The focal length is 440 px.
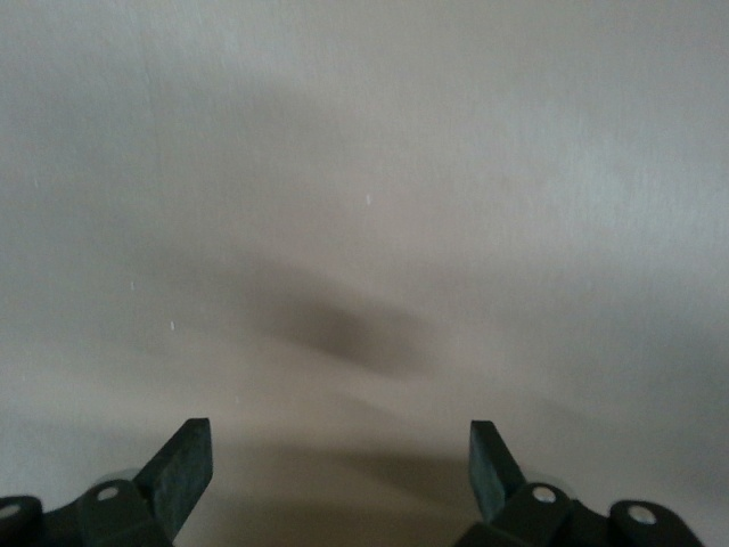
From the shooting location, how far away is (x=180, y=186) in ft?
0.616

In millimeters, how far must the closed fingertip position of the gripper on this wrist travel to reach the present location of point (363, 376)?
49

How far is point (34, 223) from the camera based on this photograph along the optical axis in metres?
0.194

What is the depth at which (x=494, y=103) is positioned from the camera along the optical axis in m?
0.175

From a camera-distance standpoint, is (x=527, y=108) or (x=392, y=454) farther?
(x=392, y=454)

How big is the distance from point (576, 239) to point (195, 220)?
165 millimetres

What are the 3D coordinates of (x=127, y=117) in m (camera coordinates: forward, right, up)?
(0.181, -0.100, 0.066)

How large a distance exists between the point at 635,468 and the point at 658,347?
67mm

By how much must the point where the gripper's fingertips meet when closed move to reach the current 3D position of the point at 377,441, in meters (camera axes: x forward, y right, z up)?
(0.056, 0.015, -0.019)

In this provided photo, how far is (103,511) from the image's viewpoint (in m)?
0.100

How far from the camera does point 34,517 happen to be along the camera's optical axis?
10.1 centimetres

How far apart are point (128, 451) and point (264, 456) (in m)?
0.071

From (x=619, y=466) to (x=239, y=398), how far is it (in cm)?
19.2

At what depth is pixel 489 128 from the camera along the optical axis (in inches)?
6.99

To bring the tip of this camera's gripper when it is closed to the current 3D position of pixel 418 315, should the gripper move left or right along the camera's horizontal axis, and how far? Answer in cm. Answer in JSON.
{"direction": "right", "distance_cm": 3.3}

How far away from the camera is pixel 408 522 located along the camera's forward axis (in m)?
0.234

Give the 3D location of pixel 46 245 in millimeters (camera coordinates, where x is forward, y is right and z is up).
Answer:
(197, -145, 15)

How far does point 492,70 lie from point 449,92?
18mm

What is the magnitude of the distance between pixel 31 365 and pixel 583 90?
0.279m

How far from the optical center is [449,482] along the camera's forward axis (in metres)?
0.226

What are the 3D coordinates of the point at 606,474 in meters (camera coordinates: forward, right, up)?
(0.222, 0.121, -0.099)

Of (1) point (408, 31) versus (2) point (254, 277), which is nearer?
(1) point (408, 31)

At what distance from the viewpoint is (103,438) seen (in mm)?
225

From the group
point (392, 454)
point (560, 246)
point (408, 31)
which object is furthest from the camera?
point (392, 454)

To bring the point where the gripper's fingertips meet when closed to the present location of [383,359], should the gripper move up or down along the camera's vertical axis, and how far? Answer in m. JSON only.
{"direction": "up", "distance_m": 0.024}

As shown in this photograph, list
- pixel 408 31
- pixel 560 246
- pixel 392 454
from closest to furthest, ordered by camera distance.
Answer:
pixel 408 31 → pixel 560 246 → pixel 392 454

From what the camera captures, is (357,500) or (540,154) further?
(357,500)
